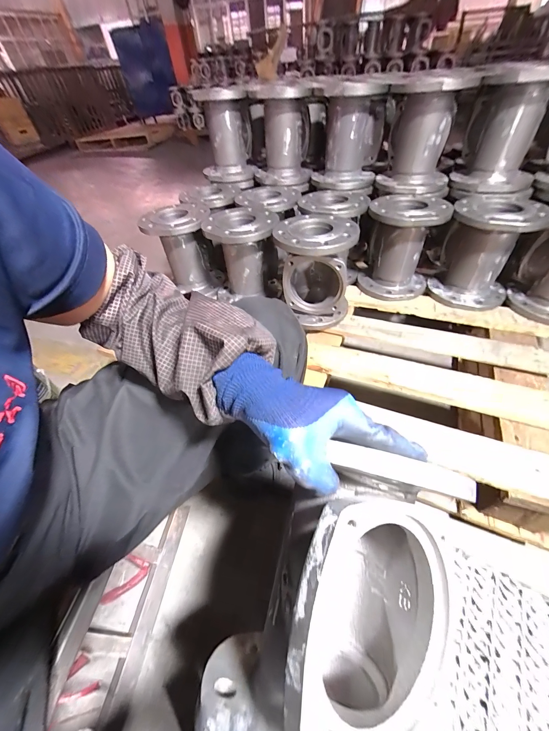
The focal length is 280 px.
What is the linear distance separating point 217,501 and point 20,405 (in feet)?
1.70

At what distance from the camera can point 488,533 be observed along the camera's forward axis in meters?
0.55

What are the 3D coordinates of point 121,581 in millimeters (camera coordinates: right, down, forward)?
(-296, 419, 538)

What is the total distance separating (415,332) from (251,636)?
65.7cm

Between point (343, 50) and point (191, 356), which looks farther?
point (343, 50)

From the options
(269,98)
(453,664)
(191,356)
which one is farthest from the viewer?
(269,98)

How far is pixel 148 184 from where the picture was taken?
2.11m

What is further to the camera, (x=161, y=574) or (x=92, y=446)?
(x=161, y=574)

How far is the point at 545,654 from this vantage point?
30.5 centimetres

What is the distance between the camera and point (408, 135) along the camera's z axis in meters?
0.73

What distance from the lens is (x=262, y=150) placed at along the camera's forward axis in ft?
3.25

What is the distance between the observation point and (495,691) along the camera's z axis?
29.1 cm

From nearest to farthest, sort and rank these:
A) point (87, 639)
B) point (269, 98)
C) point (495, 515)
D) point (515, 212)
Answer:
1. point (87, 639)
2. point (495, 515)
3. point (515, 212)
4. point (269, 98)

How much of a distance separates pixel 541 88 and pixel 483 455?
2.382 ft

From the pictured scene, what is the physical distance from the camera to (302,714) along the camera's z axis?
0.501ft

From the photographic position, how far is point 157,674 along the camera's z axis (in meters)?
0.45

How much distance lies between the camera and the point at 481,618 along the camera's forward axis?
1.074 ft

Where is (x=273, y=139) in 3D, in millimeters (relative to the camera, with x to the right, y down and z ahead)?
(-4, -679, 833)

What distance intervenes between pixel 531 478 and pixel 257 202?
0.85m

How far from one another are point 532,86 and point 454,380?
0.59 meters

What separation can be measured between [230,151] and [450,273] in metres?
0.79

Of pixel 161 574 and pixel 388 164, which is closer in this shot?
pixel 161 574

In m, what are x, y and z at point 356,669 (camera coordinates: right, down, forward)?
(0.074, 0.275, 0.251)
